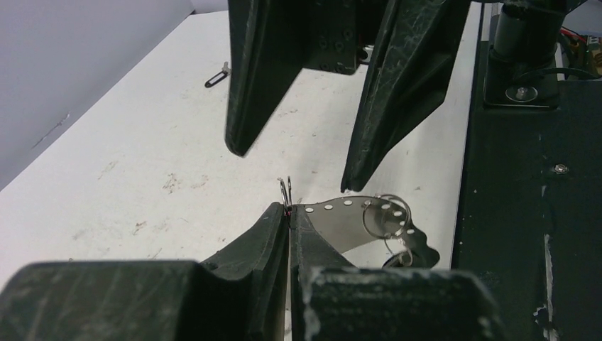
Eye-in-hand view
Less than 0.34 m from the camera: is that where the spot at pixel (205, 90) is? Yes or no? No
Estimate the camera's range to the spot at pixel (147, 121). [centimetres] About 54.0 cm from the camera.
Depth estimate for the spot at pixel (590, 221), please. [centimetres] It's roughly 24.8 cm from the lens.
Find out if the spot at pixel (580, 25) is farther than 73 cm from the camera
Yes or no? No
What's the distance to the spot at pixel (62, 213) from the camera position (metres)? That's 0.443 m.
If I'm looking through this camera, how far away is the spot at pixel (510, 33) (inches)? Its depth is about 13.7 in.
